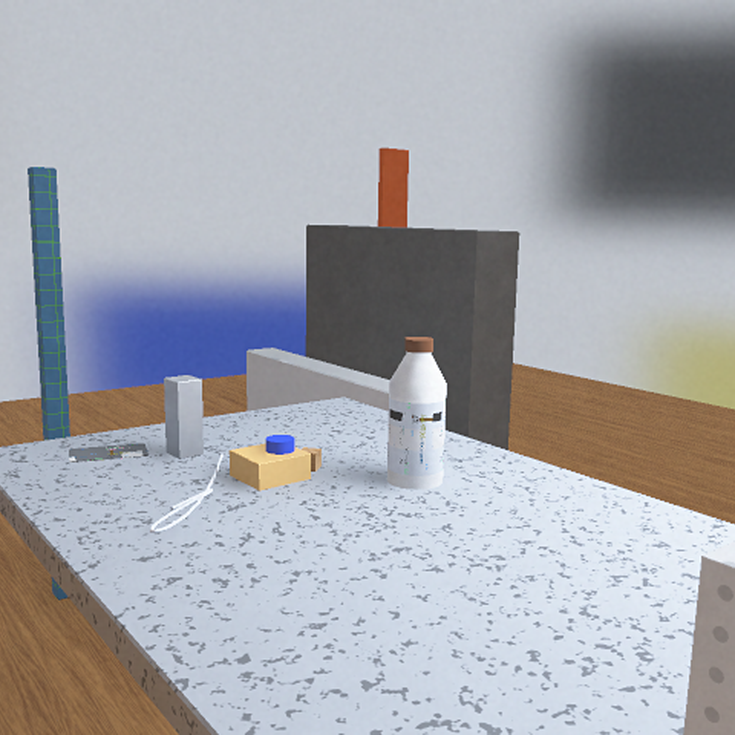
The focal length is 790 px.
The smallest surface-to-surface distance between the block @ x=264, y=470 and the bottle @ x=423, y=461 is 8 centimetres.
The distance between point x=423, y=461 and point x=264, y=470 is 16 centimetres.
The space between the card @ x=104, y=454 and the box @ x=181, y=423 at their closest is 2 centimetres.
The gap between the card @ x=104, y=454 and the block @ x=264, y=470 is 13 centimetres.
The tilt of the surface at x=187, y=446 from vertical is 0°.
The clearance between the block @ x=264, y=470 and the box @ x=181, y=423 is 8 centimetres.
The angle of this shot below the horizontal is 11°.
